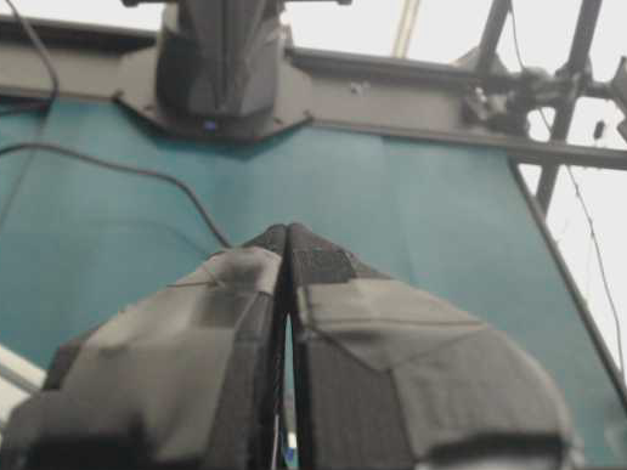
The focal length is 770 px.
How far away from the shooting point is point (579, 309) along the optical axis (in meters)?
0.639

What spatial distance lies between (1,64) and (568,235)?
1.946 ft

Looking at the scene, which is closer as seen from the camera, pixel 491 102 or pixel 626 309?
pixel 626 309

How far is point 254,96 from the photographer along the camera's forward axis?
75.2cm

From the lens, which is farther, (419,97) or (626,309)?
(419,97)

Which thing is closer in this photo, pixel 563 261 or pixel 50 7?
pixel 563 261

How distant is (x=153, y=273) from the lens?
59.0cm

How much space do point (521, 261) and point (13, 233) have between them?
42.2cm

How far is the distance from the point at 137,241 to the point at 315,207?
16.2 cm

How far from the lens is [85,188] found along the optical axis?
654 millimetres

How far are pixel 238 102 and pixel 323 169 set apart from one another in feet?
0.344

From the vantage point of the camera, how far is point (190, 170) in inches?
27.53

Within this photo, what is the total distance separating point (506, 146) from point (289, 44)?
0.923 ft

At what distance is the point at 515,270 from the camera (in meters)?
0.665

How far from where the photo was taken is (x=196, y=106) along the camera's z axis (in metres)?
0.739

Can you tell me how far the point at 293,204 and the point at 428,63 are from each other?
1.146 feet

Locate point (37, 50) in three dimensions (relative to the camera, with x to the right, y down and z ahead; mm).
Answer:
(-301, -201, 828)

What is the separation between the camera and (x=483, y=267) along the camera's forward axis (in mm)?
660

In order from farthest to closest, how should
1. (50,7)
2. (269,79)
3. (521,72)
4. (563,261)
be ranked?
(50,7), (521,72), (269,79), (563,261)

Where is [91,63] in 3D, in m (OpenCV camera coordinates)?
(-0.240, -0.185, 0.826)

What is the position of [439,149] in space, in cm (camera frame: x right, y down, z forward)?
(13.0, -8.8, 80.0)

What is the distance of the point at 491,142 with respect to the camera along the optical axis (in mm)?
821

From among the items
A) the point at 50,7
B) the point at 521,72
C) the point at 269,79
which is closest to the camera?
the point at 269,79
